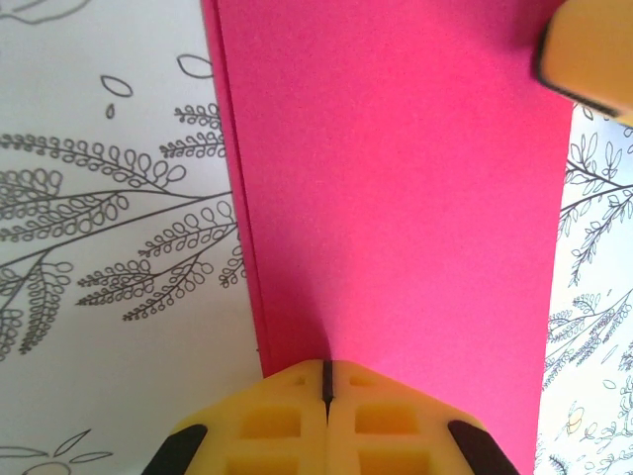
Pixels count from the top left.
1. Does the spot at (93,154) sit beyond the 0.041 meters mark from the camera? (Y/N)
Y
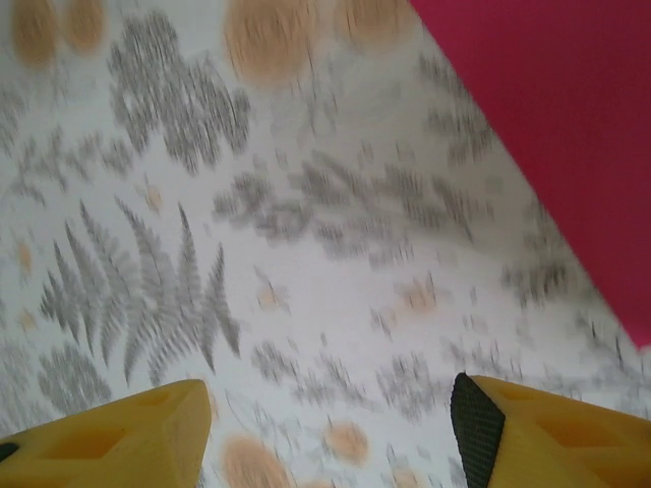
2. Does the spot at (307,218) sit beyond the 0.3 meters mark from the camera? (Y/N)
N
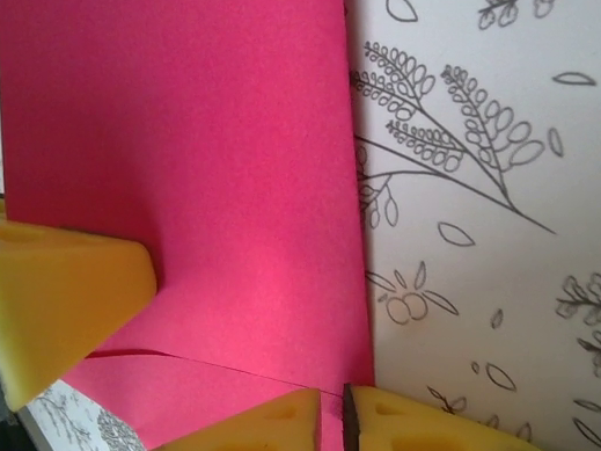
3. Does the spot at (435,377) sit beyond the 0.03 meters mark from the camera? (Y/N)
Y
